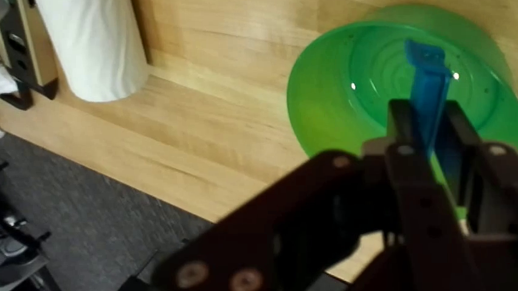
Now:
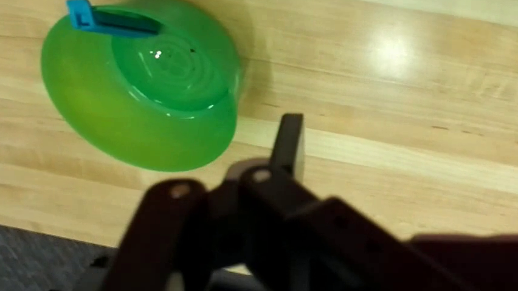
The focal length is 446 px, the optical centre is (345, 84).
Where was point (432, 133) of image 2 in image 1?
out of view
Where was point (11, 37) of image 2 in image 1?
[239, 38]
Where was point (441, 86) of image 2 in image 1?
out of view
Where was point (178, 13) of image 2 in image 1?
[458, 32]
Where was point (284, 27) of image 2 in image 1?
out of view
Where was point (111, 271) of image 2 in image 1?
on the gripper
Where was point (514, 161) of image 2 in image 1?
out of view
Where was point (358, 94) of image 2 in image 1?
out of view
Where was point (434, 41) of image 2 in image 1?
out of view
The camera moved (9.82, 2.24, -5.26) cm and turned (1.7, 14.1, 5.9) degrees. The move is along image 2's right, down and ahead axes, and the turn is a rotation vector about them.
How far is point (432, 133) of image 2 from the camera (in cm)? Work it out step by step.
Same point in image 1: out of view, so can't triangulate
Estimated depth ~ 31.6 cm
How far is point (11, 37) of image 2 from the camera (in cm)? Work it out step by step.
Same point in image 1: (239, 38)
Lens distortion: small
Corrected for the turn = (239, 38) rotated by (-1.7, -14.1, -5.9) degrees = (110, 66)
Shift in x = 110 - 11 = 99 px
Pixels from centre = 110 - 345 = -235 px
Depth = (focal length * move right - pixels from centre * move ahead) / shift = (446 * 9.82 - (-235) * (-5.26)) / 99 = (4379.72 - 1236.1) / 99 = 3143.62 / 99 = 31.8 cm
